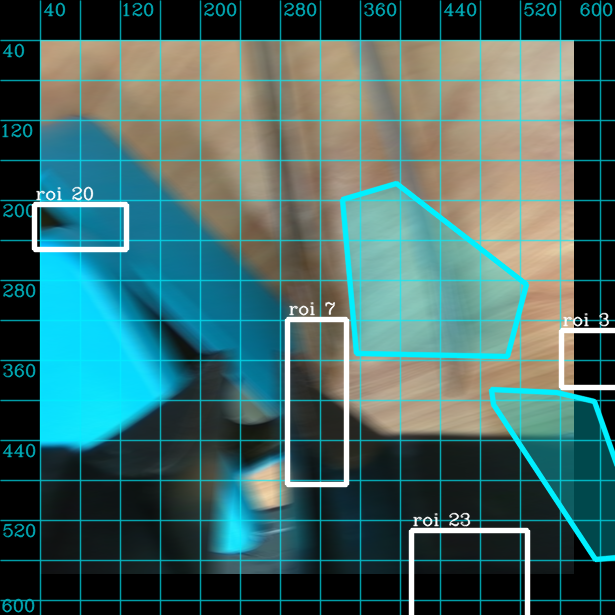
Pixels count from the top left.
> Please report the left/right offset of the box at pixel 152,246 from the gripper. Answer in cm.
Left 4.1 centimeters.
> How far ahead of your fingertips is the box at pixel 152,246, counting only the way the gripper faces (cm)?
Around 6.3 centimeters.
